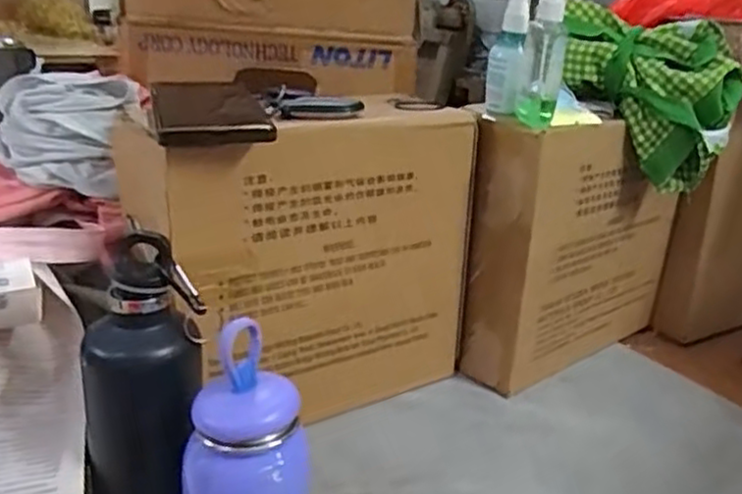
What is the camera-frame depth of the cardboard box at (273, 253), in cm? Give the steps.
Opposite edges: (121, 201), (471, 201)
True size across the view ≈ 32.3 cm
Size in the image = 471 - 121 = 350 px
Focal length ≈ 720 px
Distance = focal length · true size / size in the image = 720 · 32.3 / 350 = 66.4 cm
